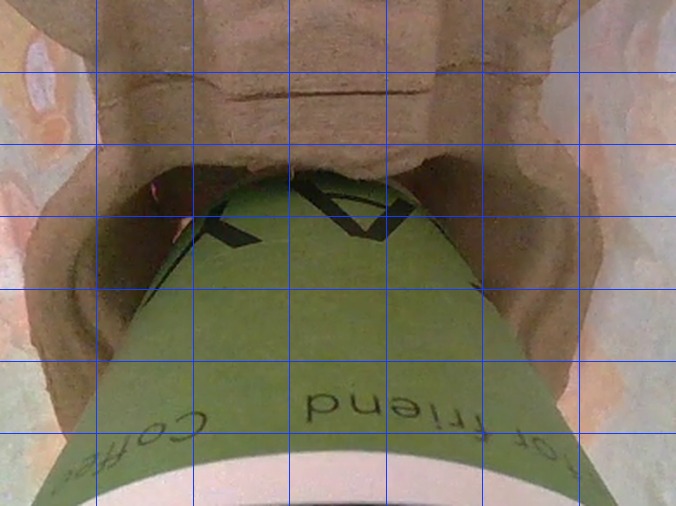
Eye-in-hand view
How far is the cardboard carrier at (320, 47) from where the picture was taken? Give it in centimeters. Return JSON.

{"result_cm": 9.8}

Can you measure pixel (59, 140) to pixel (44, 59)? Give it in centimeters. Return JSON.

{"result_cm": 1.9}

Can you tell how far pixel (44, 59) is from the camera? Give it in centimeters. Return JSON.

{"result_cm": 15.3}

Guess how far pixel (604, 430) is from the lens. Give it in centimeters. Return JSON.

{"result_cm": 20.9}

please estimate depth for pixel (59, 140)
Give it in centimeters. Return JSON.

{"result_cm": 16.3}

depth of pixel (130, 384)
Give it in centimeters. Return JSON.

{"result_cm": 7.7}

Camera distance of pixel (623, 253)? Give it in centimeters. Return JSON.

{"result_cm": 17.4}

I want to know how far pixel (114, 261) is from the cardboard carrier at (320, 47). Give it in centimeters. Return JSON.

{"result_cm": 5.4}

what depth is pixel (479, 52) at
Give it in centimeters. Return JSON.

{"result_cm": 10.3}

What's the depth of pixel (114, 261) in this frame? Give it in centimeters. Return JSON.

{"result_cm": 12.2}

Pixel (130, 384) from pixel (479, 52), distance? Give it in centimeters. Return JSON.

{"result_cm": 6.8}

